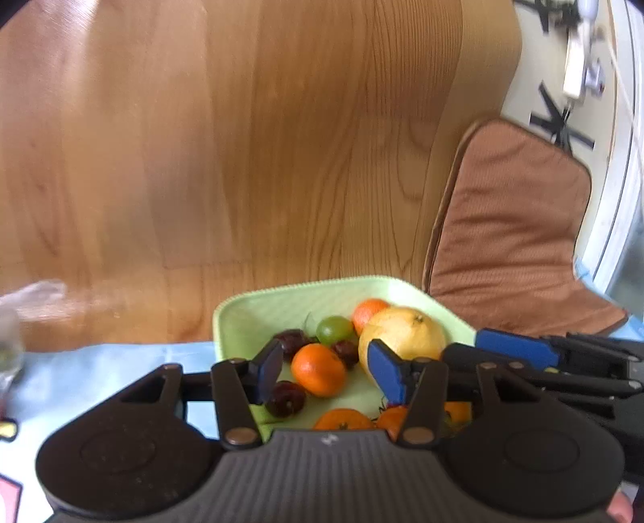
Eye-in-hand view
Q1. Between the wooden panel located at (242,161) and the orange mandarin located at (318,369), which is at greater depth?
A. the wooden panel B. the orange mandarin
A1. A. the wooden panel

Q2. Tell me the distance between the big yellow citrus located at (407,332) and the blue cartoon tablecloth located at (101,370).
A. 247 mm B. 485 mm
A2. A. 247 mm

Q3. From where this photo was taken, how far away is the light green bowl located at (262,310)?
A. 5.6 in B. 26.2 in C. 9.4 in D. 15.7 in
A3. C. 9.4 in

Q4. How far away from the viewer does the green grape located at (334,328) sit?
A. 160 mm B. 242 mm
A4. B. 242 mm

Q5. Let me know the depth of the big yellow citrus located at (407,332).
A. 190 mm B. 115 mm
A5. A. 190 mm

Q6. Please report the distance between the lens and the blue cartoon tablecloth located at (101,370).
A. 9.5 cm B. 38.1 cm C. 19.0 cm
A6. C. 19.0 cm

